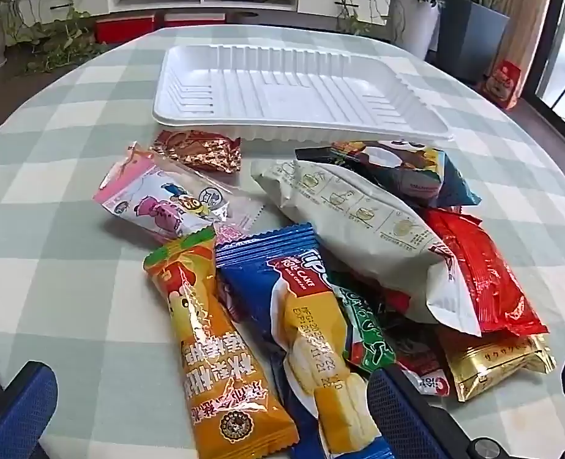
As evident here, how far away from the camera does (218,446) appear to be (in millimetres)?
139

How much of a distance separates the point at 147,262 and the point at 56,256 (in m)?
0.069

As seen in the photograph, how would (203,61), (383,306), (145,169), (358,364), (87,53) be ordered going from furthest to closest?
(87,53)
(203,61)
(145,169)
(383,306)
(358,364)

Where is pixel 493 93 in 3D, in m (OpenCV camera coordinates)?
(1.380, -0.874, 2.046)

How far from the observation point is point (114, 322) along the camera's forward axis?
18.4 cm

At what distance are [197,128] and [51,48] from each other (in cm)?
202.4

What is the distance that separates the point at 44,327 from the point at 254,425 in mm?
126

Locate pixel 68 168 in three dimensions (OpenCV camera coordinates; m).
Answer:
(-0.172, -0.053, 0.271)

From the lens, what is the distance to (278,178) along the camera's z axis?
25.2 centimetres

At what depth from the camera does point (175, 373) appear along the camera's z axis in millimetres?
171

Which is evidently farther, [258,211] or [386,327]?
[258,211]

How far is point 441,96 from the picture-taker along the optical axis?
19.80 inches

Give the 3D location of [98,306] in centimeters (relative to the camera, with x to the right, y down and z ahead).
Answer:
(-10.1, 4.2, 18.9)

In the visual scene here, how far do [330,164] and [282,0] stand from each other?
2135mm

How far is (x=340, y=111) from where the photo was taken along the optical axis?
0.394 meters

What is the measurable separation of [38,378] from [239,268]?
0.121m

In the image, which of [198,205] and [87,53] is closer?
[198,205]

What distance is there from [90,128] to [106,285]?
19.1 centimetres

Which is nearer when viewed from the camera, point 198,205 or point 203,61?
point 198,205

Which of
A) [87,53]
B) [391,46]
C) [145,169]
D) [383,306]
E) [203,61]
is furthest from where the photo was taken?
[87,53]

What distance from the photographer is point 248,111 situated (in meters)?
0.366

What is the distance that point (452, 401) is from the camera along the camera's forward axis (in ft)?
0.559

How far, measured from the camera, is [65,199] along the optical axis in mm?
244
